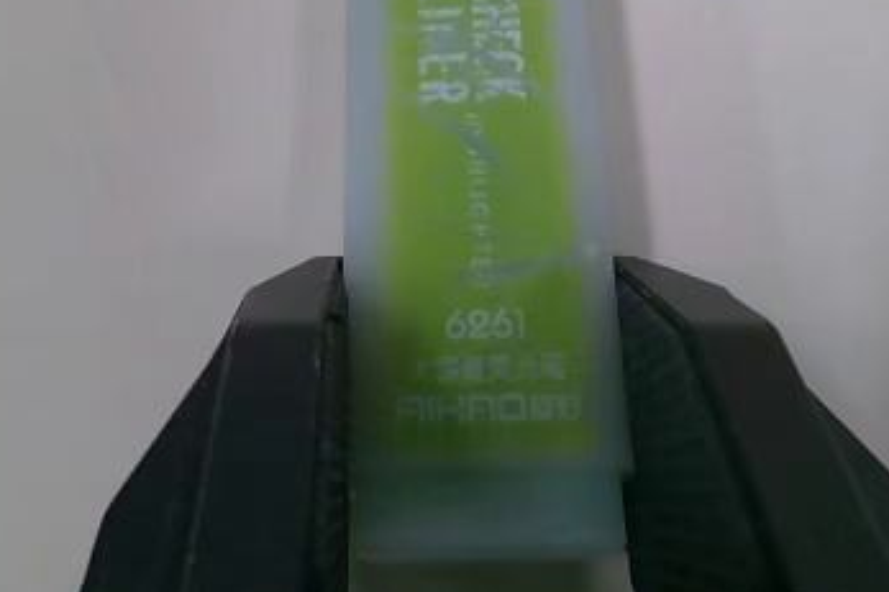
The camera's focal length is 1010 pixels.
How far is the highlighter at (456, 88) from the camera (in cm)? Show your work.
True size ≈ 2.2 cm
Opposite edges: (347, 92), (582, 84)
Apparent size = √((582 - 347)² + (92 - 84)²) = 235 px
Depth = focal length · true size / apparent size = 1010 · 2.2 / 235 = 9.5 cm
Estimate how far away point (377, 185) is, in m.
0.09
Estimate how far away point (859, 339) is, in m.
0.10
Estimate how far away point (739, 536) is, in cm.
6.3
